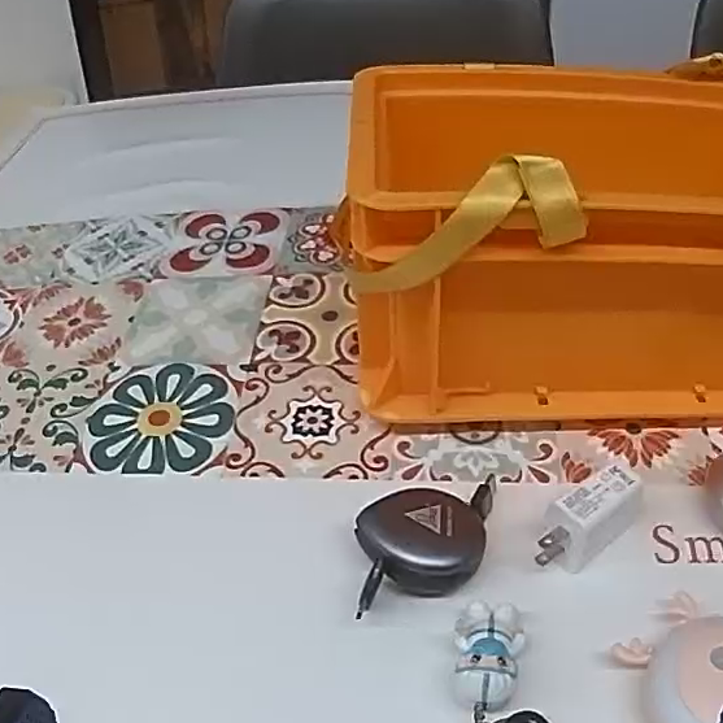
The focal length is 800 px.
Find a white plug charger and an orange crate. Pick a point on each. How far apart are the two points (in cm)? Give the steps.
White plug charger: pixel (580, 521), depth ≈ 35.5 cm
Orange crate: pixel (653, 316), depth ≈ 40.0 cm
Difference in the image plane ≈ 11.7 cm
Depth difference = 40.0 − 35.5 = 4.5 cm
Distance = √(difference in the image plane² + depth difference²) = √(11.7² + 4.5²) = 12.5 cm
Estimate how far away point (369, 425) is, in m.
0.45
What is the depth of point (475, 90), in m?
0.47
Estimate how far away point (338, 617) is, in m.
0.37
